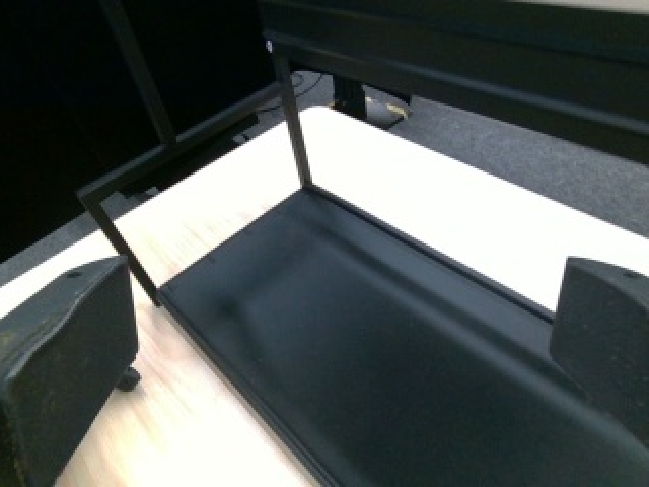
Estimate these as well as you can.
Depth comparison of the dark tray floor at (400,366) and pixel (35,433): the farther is the dark tray floor at (400,366).
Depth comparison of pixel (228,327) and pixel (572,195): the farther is pixel (572,195).
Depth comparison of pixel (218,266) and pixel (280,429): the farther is pixel (218,266).
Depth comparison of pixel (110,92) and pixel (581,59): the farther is pixel (110,92).
